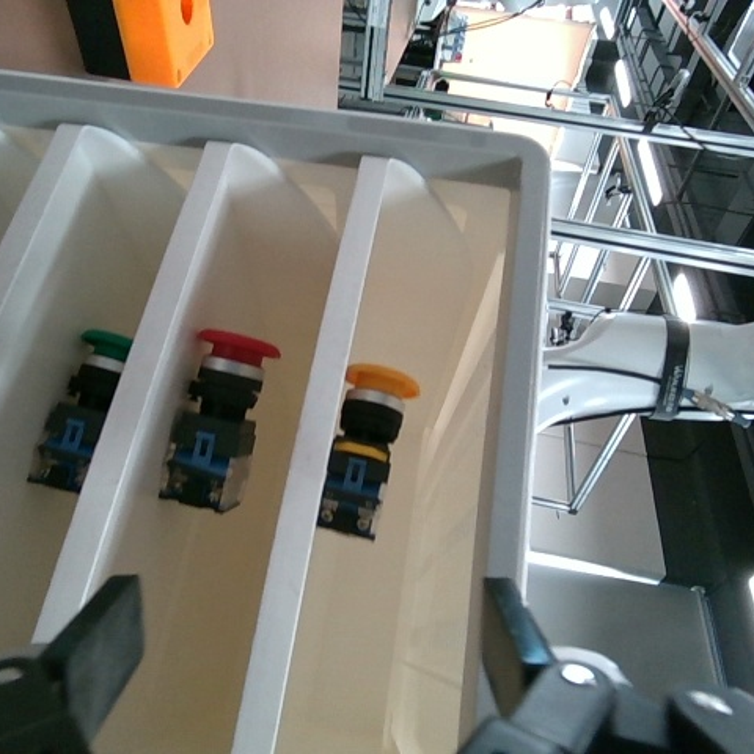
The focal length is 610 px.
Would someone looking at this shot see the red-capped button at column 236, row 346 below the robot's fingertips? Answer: No.
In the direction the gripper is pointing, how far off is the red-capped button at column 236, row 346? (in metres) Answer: I'd say 0.113 metres.
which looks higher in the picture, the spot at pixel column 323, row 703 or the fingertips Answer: In the picture, the fingertips appear higher than the spot at pixel column 323, row 703.
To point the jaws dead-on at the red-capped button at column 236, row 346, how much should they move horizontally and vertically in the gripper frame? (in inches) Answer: It's 1.6 inches to the left and 2.7 inches up in the gripper's frame.
